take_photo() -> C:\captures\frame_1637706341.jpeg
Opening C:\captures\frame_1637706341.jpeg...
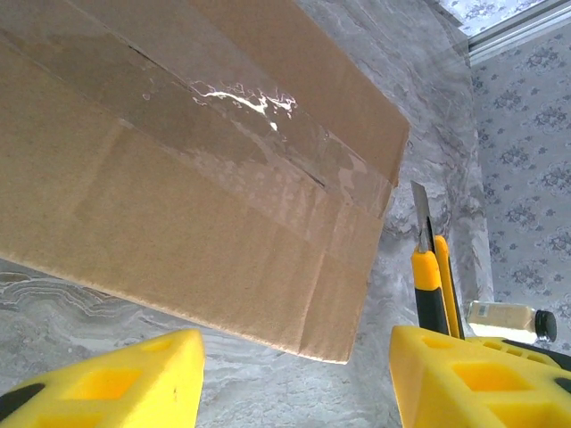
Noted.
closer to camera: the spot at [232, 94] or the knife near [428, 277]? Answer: the spot at [232, 94]
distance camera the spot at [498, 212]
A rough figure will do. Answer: approximately 0.69 m
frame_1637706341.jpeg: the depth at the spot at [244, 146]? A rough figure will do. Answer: approximately 0.12 m
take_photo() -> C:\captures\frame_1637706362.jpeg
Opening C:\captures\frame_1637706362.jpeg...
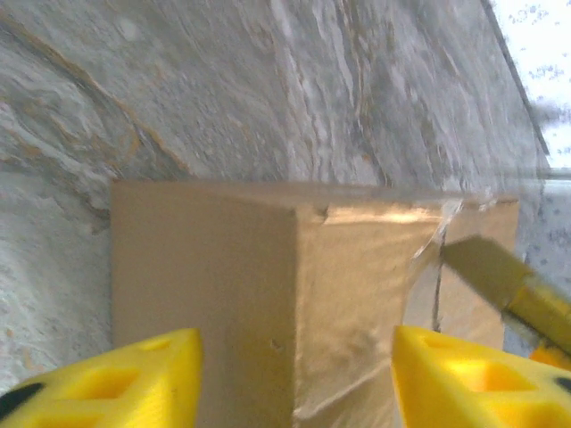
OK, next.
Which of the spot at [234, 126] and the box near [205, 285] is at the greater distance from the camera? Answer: the spot at [234, 126]
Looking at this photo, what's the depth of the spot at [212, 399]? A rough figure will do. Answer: approximately 0.10 m
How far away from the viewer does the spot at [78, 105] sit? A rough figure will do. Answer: approximately 0.19 m
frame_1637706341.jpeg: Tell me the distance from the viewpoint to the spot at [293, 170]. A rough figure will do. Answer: approximately 0.14 m
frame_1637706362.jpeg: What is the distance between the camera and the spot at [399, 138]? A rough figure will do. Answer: approximately 0.37 m
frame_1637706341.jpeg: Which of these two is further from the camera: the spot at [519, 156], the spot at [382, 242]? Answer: the spot at [519, 156]
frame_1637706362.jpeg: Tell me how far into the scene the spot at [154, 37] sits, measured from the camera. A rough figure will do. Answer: approximately 0.21 m
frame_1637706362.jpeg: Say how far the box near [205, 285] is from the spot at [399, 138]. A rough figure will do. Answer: approximately 0.32 m
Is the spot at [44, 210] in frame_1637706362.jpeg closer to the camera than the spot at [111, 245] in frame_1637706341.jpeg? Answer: no
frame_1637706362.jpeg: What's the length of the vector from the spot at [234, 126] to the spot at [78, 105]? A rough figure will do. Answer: approximately 0.10 m
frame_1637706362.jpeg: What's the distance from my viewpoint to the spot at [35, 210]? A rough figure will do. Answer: approximately 0.18 m
